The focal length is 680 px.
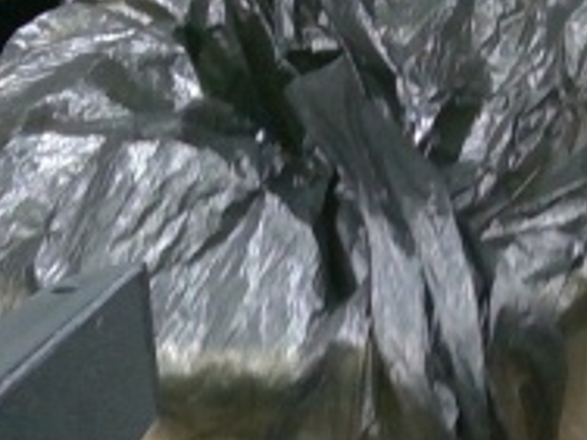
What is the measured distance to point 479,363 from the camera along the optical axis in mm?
123

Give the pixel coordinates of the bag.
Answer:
(379,201)

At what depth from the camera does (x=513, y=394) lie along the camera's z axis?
4.86 inches

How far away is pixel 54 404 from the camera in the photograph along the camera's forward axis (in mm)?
72

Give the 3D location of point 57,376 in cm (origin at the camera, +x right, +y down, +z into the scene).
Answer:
(-2.3, 1.6, 7.3)

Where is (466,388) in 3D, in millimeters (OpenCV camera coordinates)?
(32, 31, 123)

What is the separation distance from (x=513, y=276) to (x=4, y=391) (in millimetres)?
93

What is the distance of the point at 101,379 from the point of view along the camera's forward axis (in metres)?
0.081

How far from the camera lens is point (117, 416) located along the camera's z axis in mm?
85

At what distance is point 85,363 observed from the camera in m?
0.079

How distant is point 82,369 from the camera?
0.078 m

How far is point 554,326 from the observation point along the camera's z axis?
124mm
